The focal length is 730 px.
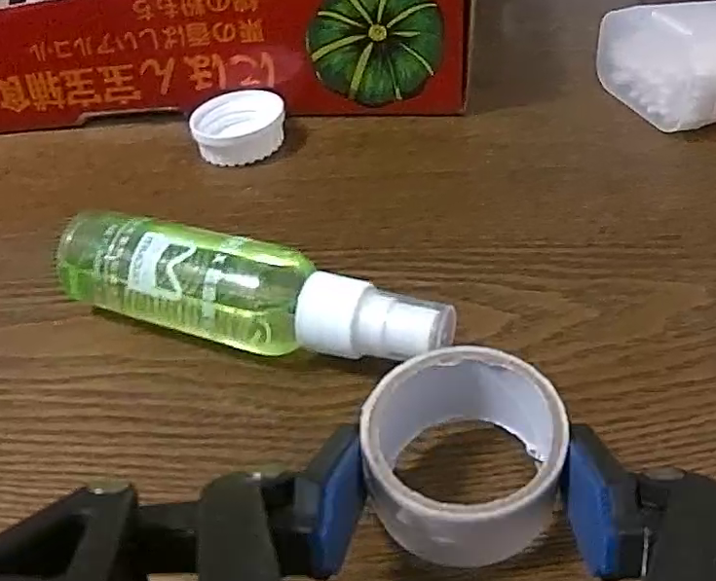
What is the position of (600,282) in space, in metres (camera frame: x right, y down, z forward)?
(0.081, -0.002, 0.234)

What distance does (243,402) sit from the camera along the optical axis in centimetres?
21.1

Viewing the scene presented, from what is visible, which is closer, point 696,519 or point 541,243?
point 696,519

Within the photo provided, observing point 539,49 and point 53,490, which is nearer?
point 53,490

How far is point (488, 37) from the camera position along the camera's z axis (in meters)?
0.391

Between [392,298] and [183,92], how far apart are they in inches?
7.43

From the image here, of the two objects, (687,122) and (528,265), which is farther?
(687,122)

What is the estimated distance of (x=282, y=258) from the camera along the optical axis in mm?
208

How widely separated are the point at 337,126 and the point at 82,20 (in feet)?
0.438

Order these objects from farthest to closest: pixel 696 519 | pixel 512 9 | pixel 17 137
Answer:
pixel 512 9
pixel 17 137
pixel 696 519

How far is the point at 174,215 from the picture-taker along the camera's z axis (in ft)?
0.935

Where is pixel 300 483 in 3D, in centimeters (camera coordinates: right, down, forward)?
(-0.9, 2.8, 10.5)

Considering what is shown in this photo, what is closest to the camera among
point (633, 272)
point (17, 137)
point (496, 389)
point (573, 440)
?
point (573, 440)

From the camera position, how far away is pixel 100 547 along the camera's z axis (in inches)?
3.06

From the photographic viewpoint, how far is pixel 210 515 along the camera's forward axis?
0.287 ft

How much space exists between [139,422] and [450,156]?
6.59 inches

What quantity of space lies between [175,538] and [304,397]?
11.6 centimetres

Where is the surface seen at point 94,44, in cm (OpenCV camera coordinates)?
(-12.8, -11.4, 31.6)

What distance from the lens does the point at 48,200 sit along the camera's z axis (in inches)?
11.99

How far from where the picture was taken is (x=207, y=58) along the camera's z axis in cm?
31.6

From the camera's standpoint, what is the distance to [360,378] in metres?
0.213

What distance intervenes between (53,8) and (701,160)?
0.998 feet

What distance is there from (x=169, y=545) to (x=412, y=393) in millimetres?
65
